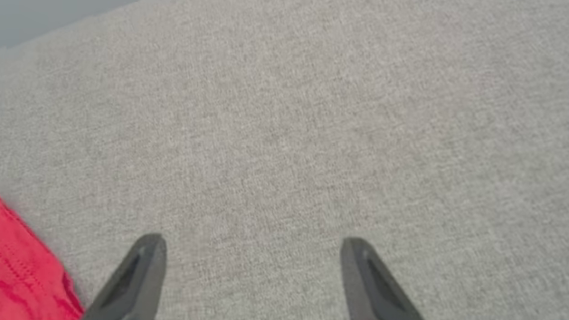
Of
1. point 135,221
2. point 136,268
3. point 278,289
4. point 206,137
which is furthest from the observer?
point 206,137

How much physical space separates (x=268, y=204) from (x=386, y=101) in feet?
0.264

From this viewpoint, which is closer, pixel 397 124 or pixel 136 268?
pixel 136 268

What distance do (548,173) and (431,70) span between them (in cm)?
7.6

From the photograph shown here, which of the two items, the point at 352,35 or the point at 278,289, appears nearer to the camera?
the point at 278,289

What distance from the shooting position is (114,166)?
232mm

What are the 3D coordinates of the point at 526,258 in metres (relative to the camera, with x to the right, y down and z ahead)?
(0.090, 0.037, 0.171)

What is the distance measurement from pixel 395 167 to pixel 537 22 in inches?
4.81

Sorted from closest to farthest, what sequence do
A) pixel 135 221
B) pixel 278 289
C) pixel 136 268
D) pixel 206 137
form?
pixel 136 268 < pixel 278 289 < pixel 135 221 < pixel 206 137

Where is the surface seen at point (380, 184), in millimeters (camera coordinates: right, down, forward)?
(41, 11, 199)

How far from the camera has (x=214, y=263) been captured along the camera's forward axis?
0.611 feet

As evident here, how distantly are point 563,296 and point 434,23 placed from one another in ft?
0.529

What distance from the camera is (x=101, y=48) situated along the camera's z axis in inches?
12.60

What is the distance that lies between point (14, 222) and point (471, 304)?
0.210m

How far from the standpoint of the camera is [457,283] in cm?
16.8

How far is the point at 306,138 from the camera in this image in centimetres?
22.2

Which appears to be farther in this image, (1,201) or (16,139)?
(16,139)

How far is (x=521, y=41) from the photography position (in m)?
0.244

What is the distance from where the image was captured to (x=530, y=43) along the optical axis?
0.243m

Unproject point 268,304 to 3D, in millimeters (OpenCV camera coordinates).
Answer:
(-6, 57, 173)

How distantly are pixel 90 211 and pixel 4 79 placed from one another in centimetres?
18.1

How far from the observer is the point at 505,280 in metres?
0.167

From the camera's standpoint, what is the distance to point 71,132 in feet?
0.847
